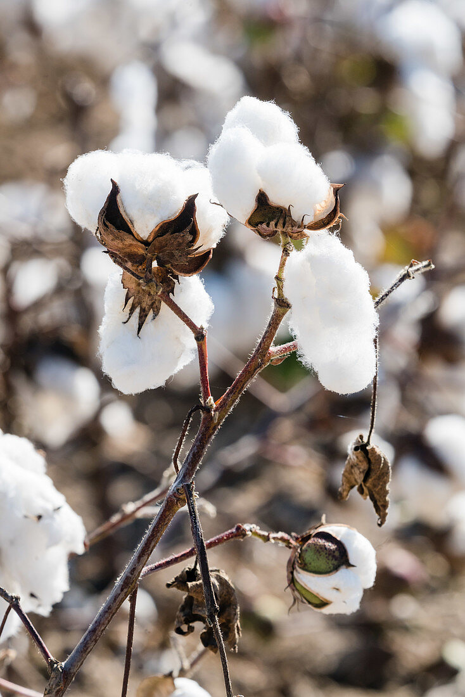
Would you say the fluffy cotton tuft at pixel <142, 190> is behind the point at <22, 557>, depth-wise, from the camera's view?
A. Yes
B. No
B
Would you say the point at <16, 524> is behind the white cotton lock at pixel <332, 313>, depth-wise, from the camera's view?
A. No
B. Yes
B
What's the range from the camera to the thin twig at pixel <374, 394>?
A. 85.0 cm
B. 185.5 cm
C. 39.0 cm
C
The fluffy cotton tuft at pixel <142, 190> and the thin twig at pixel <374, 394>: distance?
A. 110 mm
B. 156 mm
A
